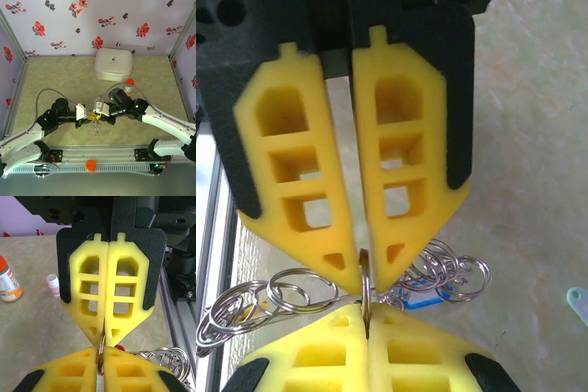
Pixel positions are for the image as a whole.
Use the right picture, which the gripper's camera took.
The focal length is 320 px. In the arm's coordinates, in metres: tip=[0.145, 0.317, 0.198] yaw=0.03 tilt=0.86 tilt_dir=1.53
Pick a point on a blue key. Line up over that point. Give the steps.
Blue key: pixel (424, 299)
Where the gripper would land: (350, 332)
Offset right in the picture ≈ 0.063 m
Offset up in the picture ≈ 0.025 m
Picture right, in the arm's axes = (cos(yaw), sin(yaw)) = (cos(0.03), sin(0.03)) = (1.000, 0.030)
Picture up, in the arm's axes = (-sin(yaw), cos(yaw)) = (-0.030, 1.000)
Move = offset right × picture right + offset up × picture up = 0.063 × (1.000, 0.030) + 0.025 × (-0.030, 1.000) = (0.062, 0.027) m
New position = tip + move = (0.145, 0.317) + (0.062, 0.027) = (0.207, 0.344) m
Length of the move = √(0.062² + 0.027²) = 0.068 m
Lined up already (within 0.02 m)? 0.068 ≥ 0.02, so no
